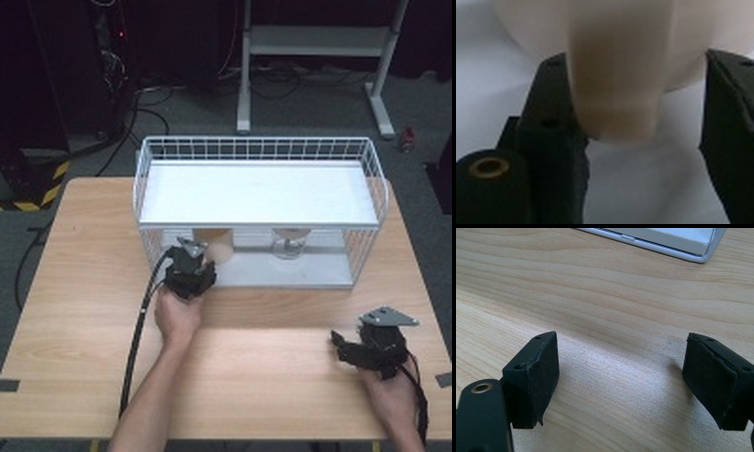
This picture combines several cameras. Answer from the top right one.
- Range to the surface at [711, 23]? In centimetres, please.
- 10.1cm
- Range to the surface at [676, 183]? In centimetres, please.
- 11.6cm
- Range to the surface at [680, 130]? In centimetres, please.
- 12.2cm
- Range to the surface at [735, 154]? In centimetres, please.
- 8.1cm
